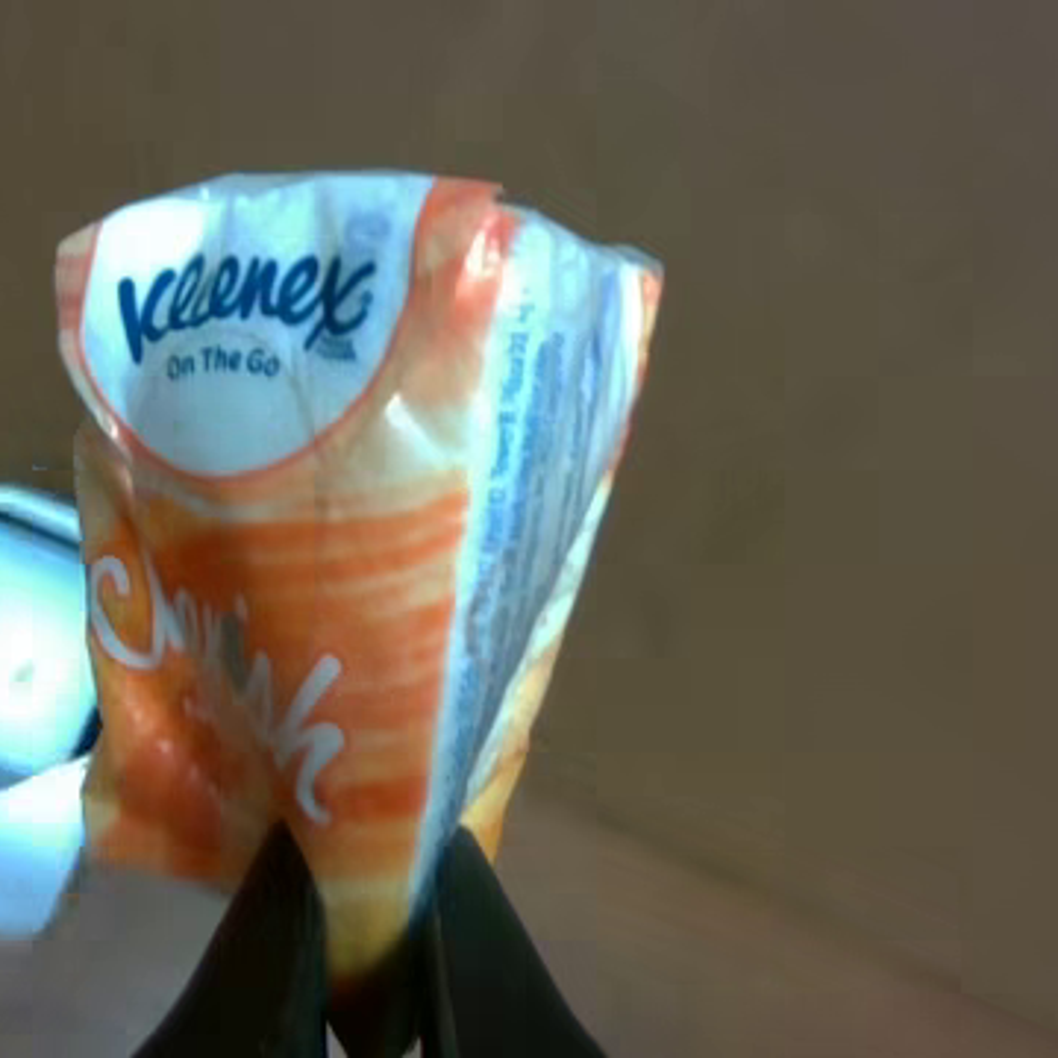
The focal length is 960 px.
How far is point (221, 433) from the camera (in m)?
0.08
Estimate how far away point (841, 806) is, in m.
0.42
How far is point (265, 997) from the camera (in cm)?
6.1
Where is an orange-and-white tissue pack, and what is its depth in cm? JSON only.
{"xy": [354, 339], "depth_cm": 7.6}
